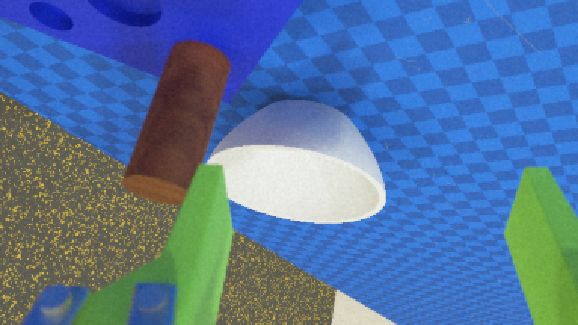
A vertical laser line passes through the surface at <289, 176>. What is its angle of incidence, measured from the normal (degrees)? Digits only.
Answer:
59
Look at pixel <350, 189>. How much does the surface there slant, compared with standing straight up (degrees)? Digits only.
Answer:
27
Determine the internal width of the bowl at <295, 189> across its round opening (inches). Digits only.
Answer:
3.9
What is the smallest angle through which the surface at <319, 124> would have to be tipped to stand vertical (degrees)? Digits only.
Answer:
29
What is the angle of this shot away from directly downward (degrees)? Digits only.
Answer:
65
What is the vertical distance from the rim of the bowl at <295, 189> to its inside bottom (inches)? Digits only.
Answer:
1.5
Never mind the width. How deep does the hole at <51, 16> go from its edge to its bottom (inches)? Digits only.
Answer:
0.3
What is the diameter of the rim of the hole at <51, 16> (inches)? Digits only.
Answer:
0.6
